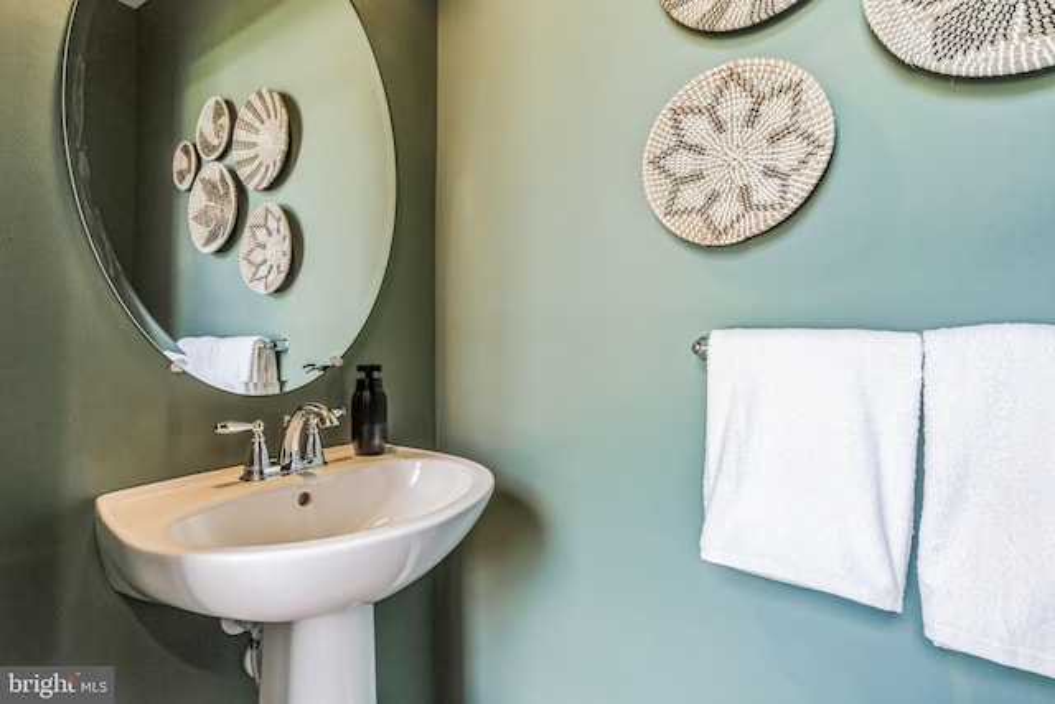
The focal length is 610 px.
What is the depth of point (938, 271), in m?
0.859
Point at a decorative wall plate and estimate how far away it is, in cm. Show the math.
Location: (737, 150)
Edges: (660, 218), (816, 83)
Size in the image = sqrt((816 - 660)^2 + (218 - 83)^2) = 206 px
Physical size: about 33.0 cm
Depth = focal length * physical size / size in the image = 610 * 33.0 / 206 = 97.7 cm
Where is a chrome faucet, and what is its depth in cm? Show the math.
Location: (309, 436)
Edges: (286, 474), (322, 404)
Size in the image = sqrt((322 - 286)^2 + (474 - 404)^2) = 79 px
Physical size: about 13.1 cm
Depth = focal length * physical size / size in the image = 610 * 13.1 / 79 = 101.2 cm
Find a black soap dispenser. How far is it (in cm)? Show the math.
Location: (370, 413)
Edges: (370, 365), (370, 454)
Size in the image = 454 - 365 = 89 px
Physical size: about 16.5 cm
Depth = focal length * physical size / size in the image = 610 * 16.5 / 89 = 113.1 cm
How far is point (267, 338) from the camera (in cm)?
105.8
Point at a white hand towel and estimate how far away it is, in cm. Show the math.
Location: (813, 459)
Edges: (800, 330), (826, 591)
Size in the image = sqrt((826 - 800)^2 + (591 - 330)^2) = 262 px
Physical size: about 37.1 cm
Depth = focal length * physical size / size in the image = 610 * 37.1 / 262 = 86.4 cm
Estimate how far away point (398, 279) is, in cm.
130.4
